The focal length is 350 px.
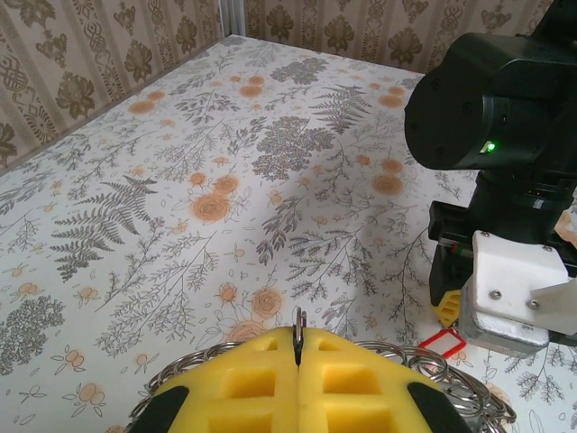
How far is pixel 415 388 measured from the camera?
0.06 m

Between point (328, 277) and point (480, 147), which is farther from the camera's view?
point (328, 277)

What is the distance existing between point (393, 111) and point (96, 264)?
18.76 inches

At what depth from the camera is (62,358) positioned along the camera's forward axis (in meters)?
0.29

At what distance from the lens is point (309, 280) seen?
1.138ft

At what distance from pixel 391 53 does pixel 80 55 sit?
0.57 metres

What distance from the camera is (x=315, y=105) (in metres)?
0.58

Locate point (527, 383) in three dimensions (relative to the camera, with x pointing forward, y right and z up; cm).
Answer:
(28.2, 19.2, -13.5)

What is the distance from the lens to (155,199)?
16.52 inches

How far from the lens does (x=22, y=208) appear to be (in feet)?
1.33

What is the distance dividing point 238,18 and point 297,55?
207 mm

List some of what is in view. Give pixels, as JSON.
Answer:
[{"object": "ring", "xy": [451, 379]}]

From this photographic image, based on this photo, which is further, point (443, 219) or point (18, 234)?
point (18, 234)

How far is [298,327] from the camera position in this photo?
0.09 m

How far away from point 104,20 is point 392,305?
594mm

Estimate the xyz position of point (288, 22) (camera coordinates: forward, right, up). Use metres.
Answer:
(0.775, -0.006, 0.433)

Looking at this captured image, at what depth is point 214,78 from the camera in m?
0.64

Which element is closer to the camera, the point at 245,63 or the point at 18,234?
the point at 18,234
